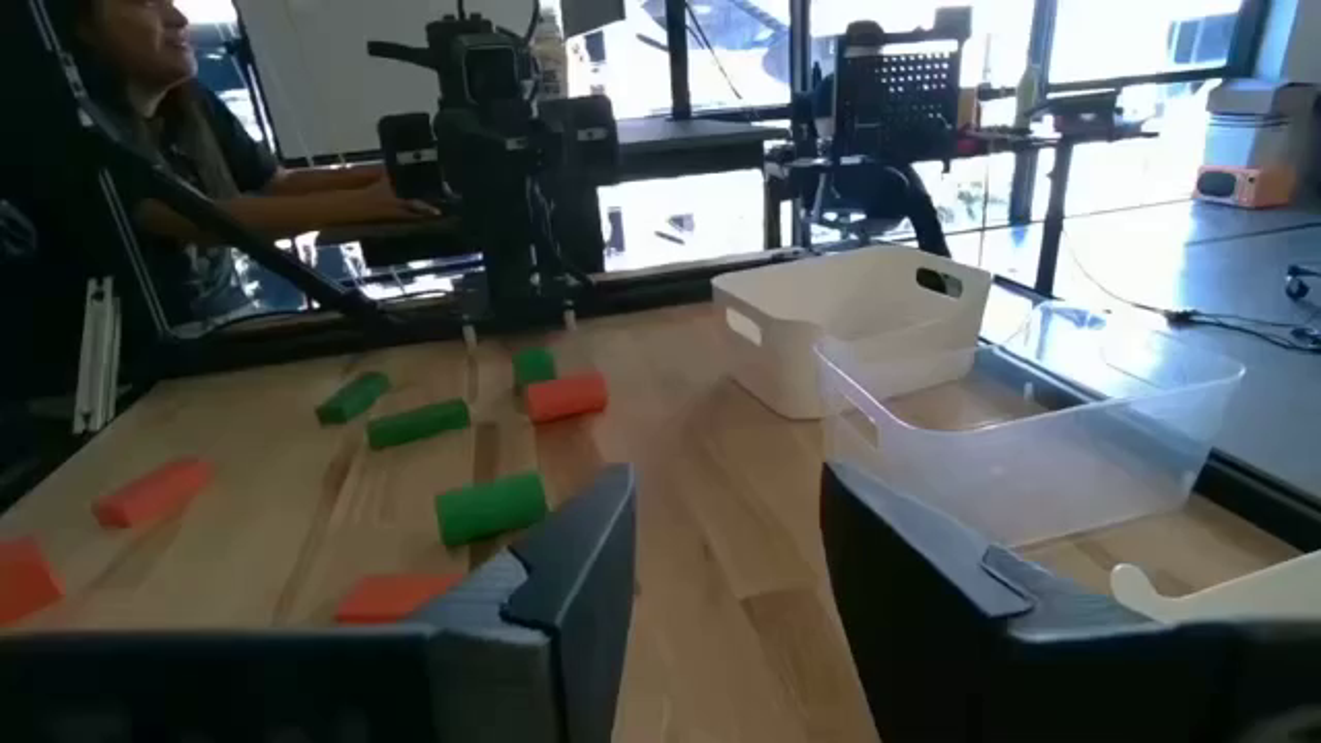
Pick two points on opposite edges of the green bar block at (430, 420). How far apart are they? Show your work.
Physical size ~ 7.5 cm
Edges: (367, 437), (467, 411)
Size in the image = sqrt((467 - 367)**2 + (437 - 411)**2) = 103 px
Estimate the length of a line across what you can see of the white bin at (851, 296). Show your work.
Physical size ~ 20.5 cm
Edges: (729, 354), (982, 306)
Size in the image = sqrt((982 - 729)**2 + (354 - 306)**2) = 258 px
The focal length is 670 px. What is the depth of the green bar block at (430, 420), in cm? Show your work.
Distance from the camera = focal length * physical size / size in the image = 670 * 7.5 / 103 = 48.8 cm
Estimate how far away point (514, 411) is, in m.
0.550
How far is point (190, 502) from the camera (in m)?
0.450
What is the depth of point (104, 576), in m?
0.380
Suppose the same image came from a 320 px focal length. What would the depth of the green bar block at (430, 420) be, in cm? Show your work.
Distance from the camera = focal length * physical size / size in the image = 320 * 7.5 / 103 = 23.3 cm
